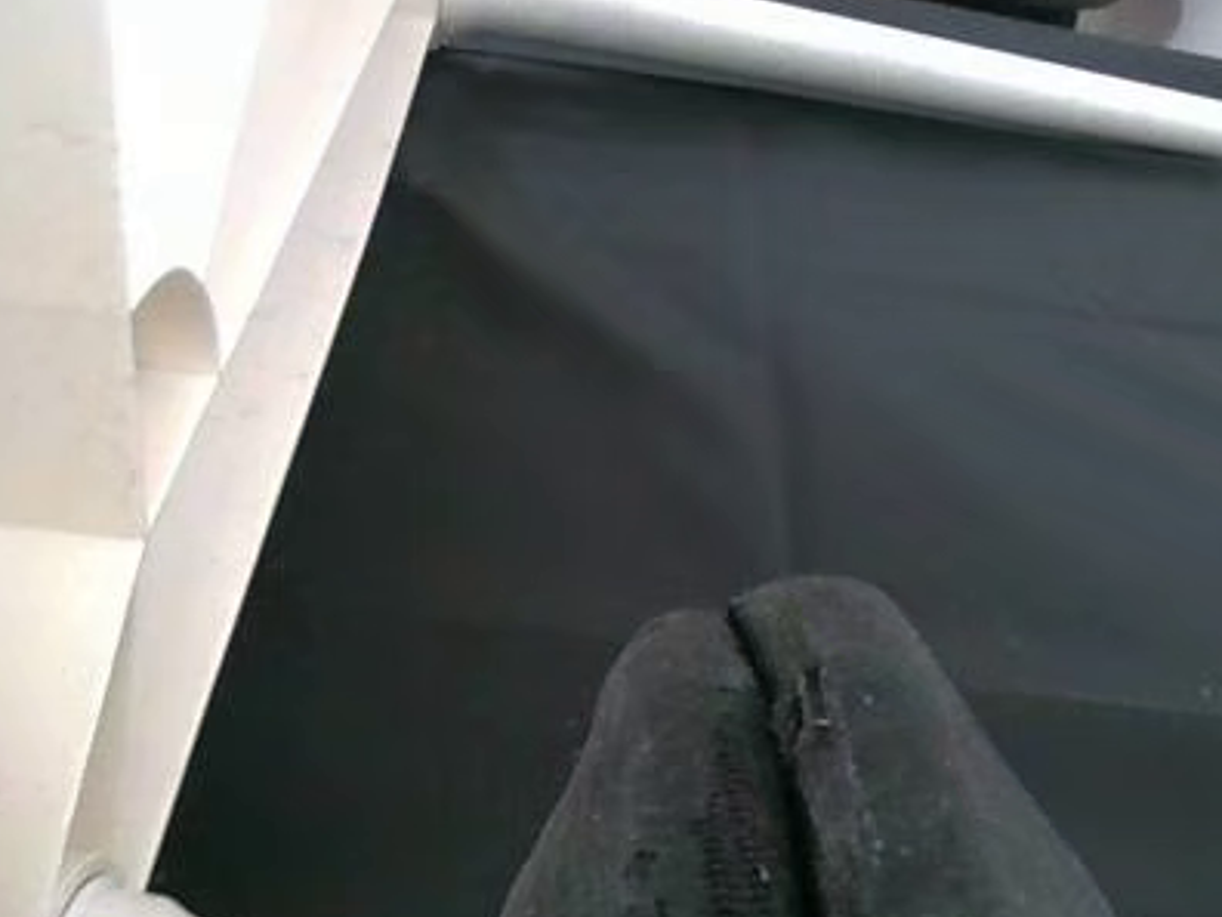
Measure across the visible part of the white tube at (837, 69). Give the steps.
Actual size ≈ 3.4 cm
Endpoints: (833, 100), (845, 21)
Size in the image = sqrt((845 - 833)^2 + (100 - 21)^2) = 80 px
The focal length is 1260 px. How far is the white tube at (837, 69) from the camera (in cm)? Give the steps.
Distance = focal length * actual size / size in the image = 1260 * 3.4 / 80 = 53.5 cm
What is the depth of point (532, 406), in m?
0.331
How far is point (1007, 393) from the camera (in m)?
0.377
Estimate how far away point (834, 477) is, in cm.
32.2
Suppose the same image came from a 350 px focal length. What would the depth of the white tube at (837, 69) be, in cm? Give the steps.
Distance = focal length * actual size / size in the image = 350 * 3.4 / 80 = 14.9 cm
